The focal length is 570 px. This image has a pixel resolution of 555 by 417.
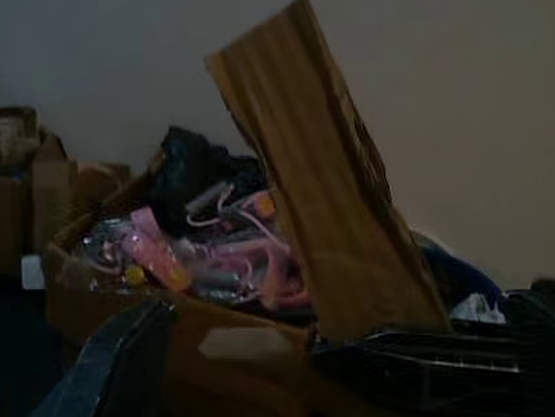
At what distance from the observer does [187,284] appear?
88.6 cm

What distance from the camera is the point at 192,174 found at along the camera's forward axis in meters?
1.075

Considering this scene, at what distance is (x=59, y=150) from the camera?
131.6 cm

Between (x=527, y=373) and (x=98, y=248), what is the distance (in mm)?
861

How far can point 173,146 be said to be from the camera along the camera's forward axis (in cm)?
112.5

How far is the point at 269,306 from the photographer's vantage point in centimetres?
86.5

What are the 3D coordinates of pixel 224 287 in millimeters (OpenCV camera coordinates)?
(-84, 124, 896)

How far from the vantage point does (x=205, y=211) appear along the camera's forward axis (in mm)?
1029

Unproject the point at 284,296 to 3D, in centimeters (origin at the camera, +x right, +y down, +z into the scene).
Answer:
(1.2, 14.1, 90.2)

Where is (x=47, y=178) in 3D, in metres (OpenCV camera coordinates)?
(-0.484, -0.064, 1.190)

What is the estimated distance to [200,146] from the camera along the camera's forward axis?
44.10 inches

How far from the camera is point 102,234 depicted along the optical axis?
0.925m

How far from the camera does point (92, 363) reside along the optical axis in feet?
0.263
